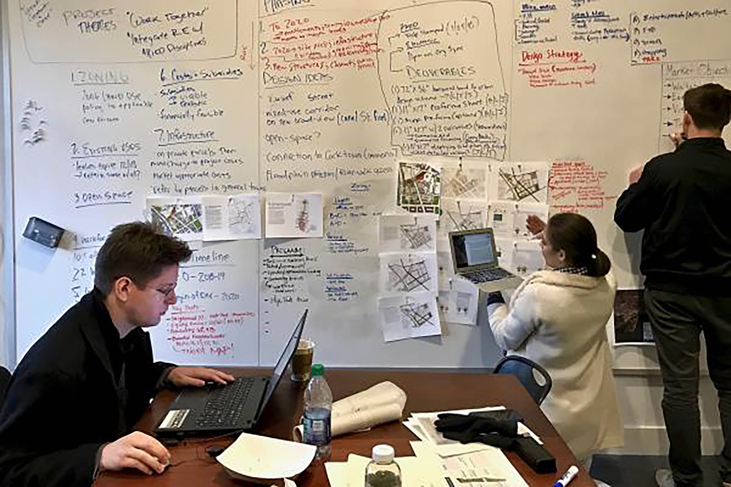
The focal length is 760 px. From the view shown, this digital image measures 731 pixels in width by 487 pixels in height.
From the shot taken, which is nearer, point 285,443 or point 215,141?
point 285,443

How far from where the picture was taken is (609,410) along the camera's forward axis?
9.59 feet

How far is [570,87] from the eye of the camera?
10.7 feet

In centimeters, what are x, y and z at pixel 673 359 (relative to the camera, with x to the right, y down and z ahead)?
(129, 48, 317)

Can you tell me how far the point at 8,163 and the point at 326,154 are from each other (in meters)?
1.40

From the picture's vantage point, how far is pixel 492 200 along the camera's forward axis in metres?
3.32

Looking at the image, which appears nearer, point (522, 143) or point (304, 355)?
point (304, 355)

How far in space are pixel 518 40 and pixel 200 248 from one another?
1651mm

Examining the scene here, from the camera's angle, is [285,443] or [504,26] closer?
[285,443]

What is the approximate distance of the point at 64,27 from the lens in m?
3.27

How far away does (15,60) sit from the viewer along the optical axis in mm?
3291

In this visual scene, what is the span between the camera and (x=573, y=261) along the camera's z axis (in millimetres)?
2773

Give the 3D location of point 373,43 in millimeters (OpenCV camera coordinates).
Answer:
(35, -856, 3246)

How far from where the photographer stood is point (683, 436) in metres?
3.17

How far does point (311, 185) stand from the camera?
3.31 m

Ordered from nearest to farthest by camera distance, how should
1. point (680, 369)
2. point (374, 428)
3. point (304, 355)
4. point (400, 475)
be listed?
point (400, 475), point (374, 428), point (304, 355), point (680, 369)

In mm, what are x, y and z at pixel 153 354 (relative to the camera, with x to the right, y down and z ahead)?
(-783, 410, 2791)

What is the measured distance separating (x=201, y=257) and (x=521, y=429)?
1883 millimetres

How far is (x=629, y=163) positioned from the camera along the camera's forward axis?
3299mm

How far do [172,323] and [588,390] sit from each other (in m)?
1.80

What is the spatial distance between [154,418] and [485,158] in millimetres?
1901

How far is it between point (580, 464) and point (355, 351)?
5.55 feet

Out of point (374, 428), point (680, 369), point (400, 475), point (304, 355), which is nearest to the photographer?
point (400, 475)
